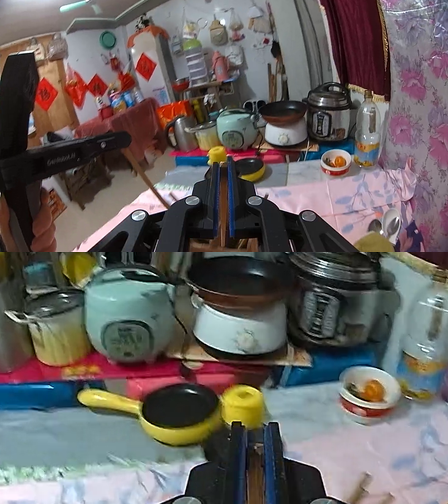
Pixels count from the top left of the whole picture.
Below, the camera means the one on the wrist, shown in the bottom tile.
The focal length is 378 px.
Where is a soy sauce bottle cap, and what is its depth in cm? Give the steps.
Location: (243, 403)
Opposite edges: (222, 406), (265, 406)
Apparent size = 265 − 222 = 43 px
Actual size ≈ 3.6 cm
Distance = focal length × actual size / apparent size = 378 × 3.6 / 43 = 31.6 cm
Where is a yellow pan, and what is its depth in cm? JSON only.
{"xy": [180, 412], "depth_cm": 65.6}
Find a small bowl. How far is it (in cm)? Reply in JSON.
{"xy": [367, 394], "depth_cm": 70.6}
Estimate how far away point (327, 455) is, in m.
0.59
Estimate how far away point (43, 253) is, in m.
1.69
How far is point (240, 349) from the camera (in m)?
0.85
